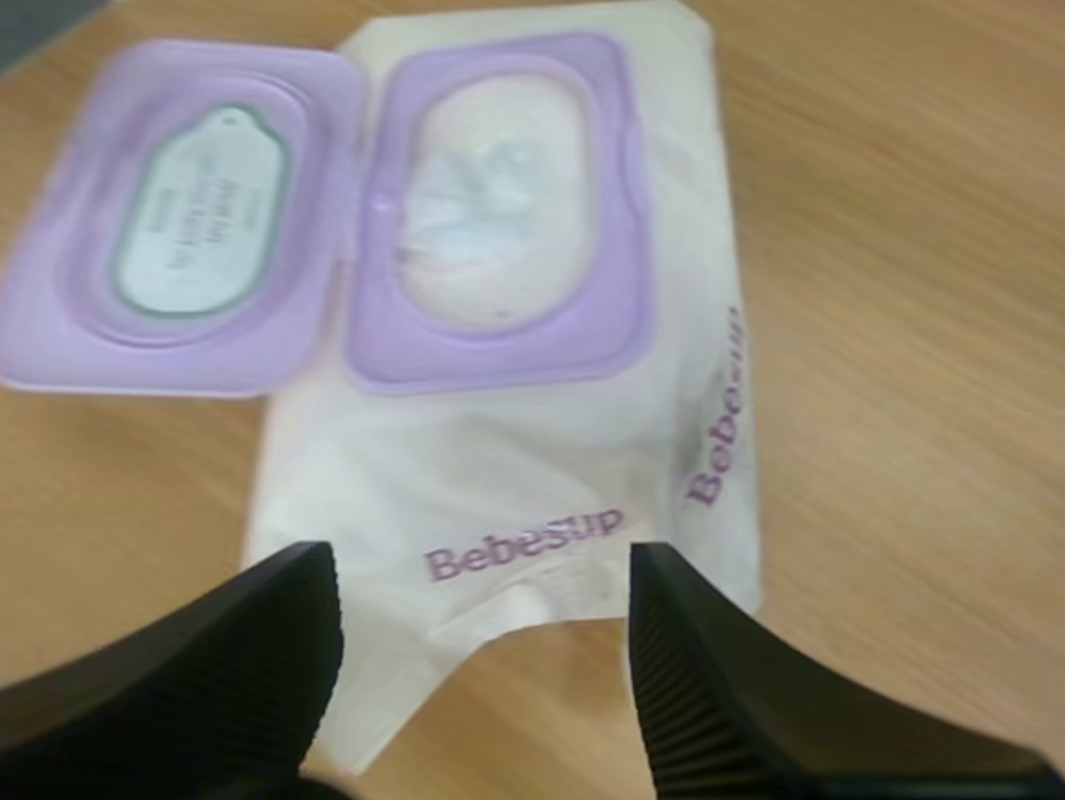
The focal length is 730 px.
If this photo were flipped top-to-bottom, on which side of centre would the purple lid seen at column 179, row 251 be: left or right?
left
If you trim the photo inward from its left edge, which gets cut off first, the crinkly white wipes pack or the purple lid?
the purple lid
